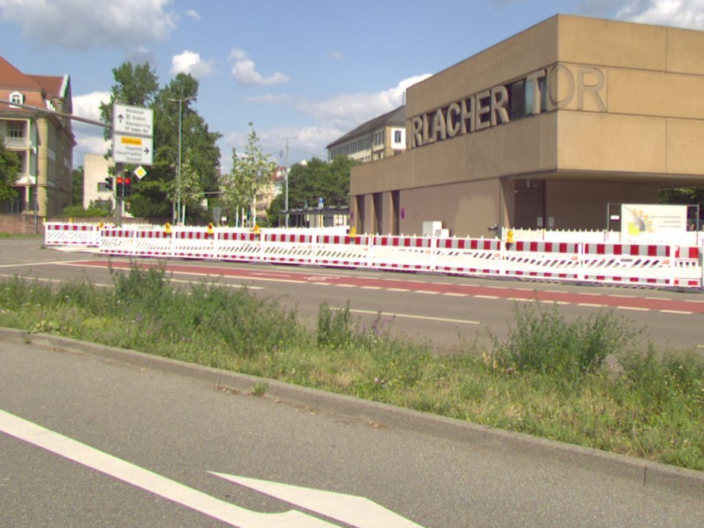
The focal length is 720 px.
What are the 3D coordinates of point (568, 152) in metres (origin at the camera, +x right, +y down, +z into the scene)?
(6.59, -3.31, 21.69)

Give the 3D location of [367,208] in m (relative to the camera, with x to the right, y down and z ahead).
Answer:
(0.91, -2.97, 39.17)

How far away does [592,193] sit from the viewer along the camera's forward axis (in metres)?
26.1

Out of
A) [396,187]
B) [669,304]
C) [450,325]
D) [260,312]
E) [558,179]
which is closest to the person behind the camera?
[260,312]

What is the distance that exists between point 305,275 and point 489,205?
9.31m

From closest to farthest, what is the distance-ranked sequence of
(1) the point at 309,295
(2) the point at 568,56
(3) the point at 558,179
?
(1) the point at 309,295
(2) the point at 568,56
(3) the point at 558,179

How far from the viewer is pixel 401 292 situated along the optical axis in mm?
15262

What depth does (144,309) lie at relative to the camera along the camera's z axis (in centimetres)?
933

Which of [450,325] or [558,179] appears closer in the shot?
[450,325]

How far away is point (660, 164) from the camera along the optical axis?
22.7 m

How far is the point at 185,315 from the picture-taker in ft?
30.8

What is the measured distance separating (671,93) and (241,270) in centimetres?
1461

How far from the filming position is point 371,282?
679 inches

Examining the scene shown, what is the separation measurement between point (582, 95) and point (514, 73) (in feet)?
9.62

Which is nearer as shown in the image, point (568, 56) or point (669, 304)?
point (669, 304)

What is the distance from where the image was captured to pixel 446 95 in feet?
95.7

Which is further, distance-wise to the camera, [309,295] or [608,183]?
[608,183]

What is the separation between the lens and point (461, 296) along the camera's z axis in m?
14.4

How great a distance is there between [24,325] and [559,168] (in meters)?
16.8

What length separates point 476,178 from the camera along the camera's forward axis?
26.7 meters

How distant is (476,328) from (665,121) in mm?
15727

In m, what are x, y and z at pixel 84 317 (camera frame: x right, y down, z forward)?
(-3.70, 0.72, 10.18)

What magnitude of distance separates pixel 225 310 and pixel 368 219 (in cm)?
3059
